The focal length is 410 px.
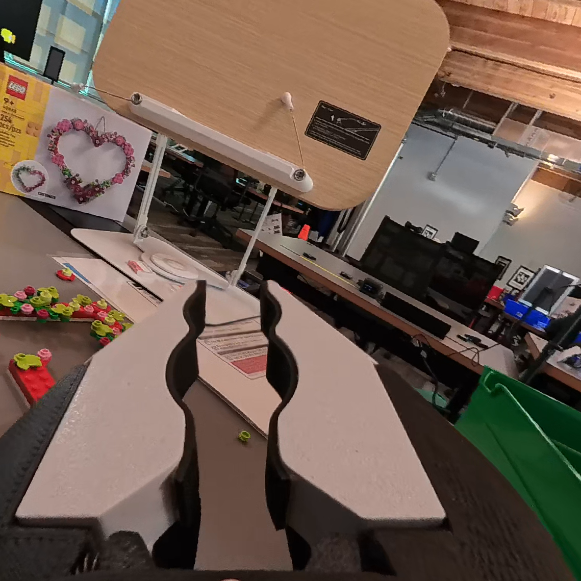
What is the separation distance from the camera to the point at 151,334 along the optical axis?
10.1 centimetres

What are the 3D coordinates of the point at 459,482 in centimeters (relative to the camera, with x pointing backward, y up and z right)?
(-7.1, -3.3, 2.8)

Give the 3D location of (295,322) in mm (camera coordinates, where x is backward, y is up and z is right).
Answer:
(-112, -9, 1)

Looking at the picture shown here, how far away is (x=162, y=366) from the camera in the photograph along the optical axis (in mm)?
90

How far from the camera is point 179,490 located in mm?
67

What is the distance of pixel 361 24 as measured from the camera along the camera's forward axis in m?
0.463

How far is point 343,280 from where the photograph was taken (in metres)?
1.802

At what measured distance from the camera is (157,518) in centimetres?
6.5

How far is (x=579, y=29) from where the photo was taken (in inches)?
191.72

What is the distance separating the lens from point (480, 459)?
0.076 metres

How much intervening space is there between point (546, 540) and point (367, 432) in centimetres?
2.9

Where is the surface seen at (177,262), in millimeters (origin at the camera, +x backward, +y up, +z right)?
(-511, 32, -147)

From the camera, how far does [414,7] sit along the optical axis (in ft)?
1.532
